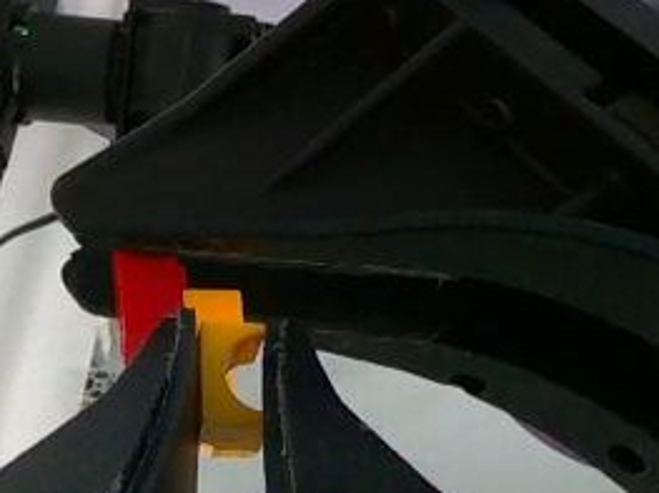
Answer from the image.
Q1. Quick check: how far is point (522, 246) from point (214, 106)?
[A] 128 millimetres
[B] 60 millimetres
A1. B

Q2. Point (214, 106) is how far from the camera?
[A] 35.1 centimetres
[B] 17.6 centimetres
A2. B

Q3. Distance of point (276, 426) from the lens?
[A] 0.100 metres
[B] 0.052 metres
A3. A

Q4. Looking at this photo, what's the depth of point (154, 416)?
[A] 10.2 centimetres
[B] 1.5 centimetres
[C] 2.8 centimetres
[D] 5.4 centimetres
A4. A

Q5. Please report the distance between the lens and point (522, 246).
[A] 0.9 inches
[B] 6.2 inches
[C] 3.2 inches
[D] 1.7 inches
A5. B

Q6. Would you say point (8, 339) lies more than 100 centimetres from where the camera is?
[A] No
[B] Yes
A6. A

